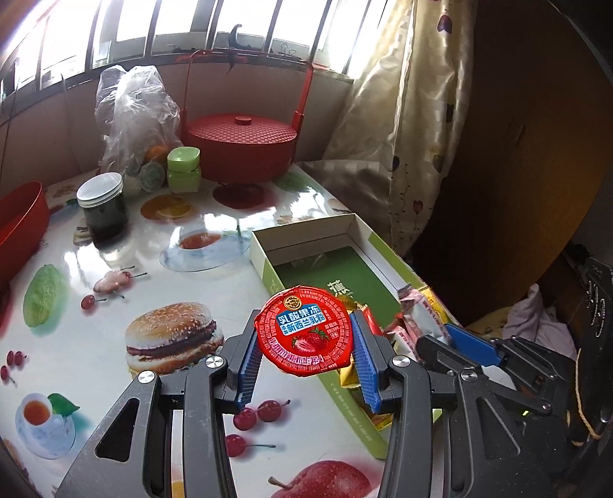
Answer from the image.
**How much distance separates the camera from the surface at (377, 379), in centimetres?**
7.1cm

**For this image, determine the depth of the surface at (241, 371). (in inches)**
3.0in

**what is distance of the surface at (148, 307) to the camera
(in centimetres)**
18.6cm

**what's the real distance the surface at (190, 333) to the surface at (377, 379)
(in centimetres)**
17.1cm

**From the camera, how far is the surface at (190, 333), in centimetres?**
18.4cm

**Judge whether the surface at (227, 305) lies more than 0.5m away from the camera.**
No

